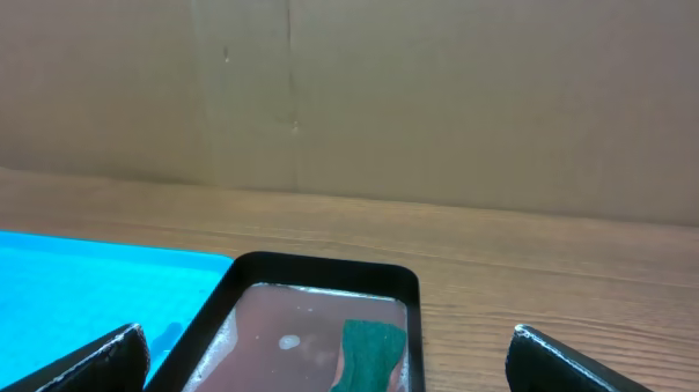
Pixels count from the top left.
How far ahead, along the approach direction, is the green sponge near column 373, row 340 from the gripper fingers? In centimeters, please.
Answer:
18.7 centimeters
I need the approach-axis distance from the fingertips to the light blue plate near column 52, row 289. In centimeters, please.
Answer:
25.8 centimeters
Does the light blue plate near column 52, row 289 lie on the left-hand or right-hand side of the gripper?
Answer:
left
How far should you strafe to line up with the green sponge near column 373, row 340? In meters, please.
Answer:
right by 0.042 meters
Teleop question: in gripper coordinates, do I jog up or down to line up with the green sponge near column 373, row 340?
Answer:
down
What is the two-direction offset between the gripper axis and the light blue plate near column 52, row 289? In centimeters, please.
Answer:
left by 30.0 centimeters, down by 18.0 centimeters
